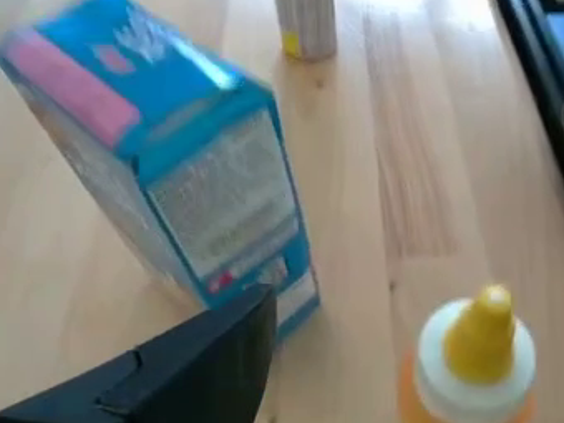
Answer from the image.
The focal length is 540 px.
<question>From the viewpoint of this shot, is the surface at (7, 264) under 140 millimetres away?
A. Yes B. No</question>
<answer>B</answer>
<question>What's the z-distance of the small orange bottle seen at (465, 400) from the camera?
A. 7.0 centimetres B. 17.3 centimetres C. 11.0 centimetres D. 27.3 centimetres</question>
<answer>C</answer>
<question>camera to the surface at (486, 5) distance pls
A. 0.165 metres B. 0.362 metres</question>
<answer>B</answer>
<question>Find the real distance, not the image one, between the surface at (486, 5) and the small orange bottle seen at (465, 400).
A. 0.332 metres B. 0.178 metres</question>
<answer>A</answer>
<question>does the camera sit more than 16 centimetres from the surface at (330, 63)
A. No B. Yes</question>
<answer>B</answer>
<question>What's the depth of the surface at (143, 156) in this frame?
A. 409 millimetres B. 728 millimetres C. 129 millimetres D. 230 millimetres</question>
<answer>C</answer>
